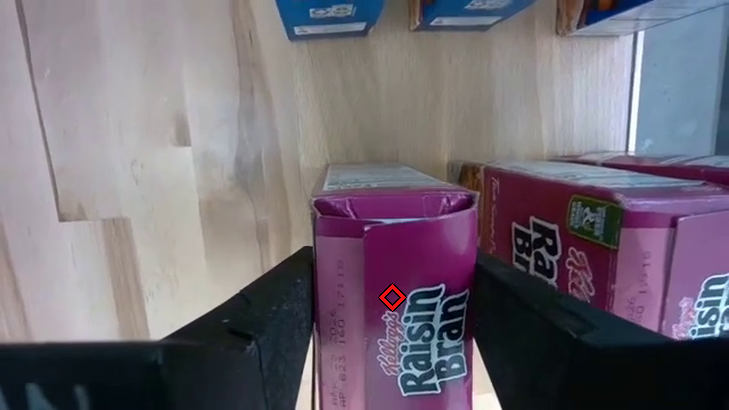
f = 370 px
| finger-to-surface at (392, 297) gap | 0.8 in |
